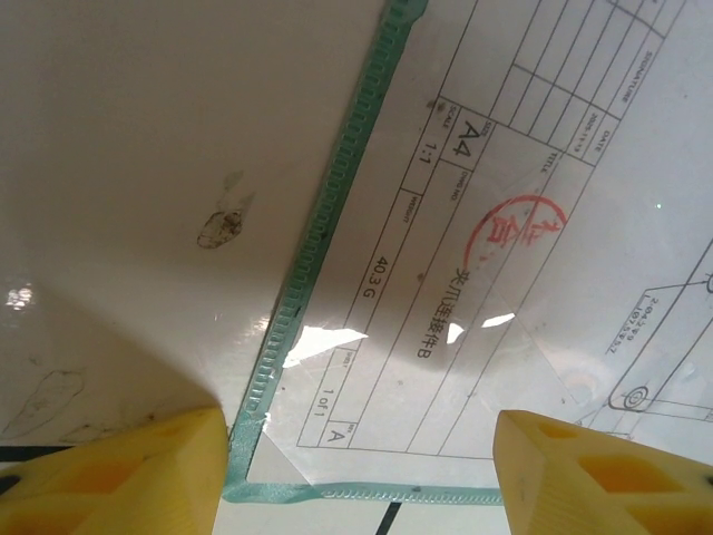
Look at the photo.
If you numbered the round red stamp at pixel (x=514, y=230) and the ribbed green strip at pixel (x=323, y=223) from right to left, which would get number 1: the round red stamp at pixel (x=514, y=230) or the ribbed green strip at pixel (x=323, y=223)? The round red stamp.
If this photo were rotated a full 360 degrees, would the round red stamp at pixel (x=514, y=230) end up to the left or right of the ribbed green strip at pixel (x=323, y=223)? Right.
